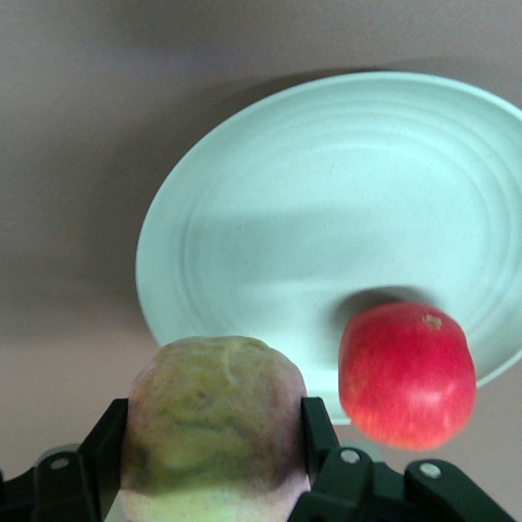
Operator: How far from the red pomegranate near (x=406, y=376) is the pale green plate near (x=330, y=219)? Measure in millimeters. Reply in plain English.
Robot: Close to 88 millimeters.
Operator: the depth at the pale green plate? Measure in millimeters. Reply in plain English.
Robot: 225 millimeters, roughly.
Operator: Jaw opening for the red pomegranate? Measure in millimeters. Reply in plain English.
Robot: Looks like 67 millimeters.
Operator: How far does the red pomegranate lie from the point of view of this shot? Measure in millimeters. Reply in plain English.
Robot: I'd estimate 202 millimeters.
